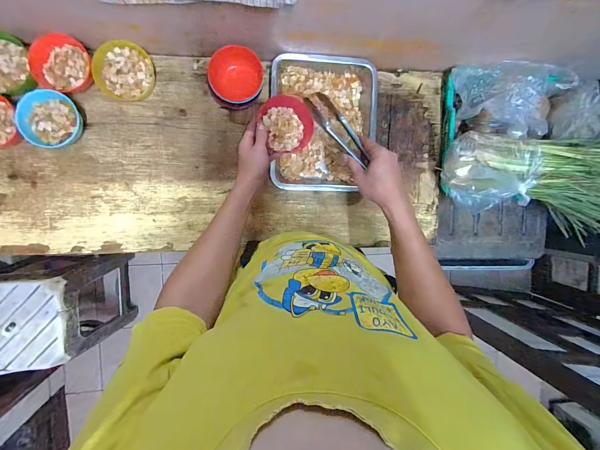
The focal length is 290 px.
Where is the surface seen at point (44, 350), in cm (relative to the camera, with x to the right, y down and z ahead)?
(-81.1, 39.7, 94.2)

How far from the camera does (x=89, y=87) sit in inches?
24.41

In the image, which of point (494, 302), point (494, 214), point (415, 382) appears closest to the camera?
point (415, 382)

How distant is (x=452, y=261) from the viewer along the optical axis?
872 mm

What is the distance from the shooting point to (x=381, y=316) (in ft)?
1.01

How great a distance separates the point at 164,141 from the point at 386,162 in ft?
1.64

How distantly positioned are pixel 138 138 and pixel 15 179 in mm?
269

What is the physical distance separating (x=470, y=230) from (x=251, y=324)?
780 mm

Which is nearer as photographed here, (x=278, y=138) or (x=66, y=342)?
(x=278, y=138)

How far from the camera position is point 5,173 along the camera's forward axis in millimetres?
631

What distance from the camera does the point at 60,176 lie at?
0.64 meters

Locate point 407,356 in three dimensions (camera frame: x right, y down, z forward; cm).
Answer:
(9.4, 11.4, 25.8)

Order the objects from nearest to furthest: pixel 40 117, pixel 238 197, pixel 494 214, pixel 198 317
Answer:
pixel 198 317
pixel 238 197
pixel 40 117
pixel 494 214

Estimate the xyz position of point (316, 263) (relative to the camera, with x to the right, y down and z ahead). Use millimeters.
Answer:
(23, 53, 402)

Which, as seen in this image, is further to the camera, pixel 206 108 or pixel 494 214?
pixel 494 214

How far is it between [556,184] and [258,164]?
73.7 centimetres

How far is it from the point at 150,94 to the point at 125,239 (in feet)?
1.09

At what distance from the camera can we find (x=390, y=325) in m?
0.29

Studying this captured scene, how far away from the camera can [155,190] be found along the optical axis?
67.2 cm

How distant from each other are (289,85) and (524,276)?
167.8cm

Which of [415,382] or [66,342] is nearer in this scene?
[415,382]

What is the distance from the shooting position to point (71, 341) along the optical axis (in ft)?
3.17

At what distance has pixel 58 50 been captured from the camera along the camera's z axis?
59.6cm
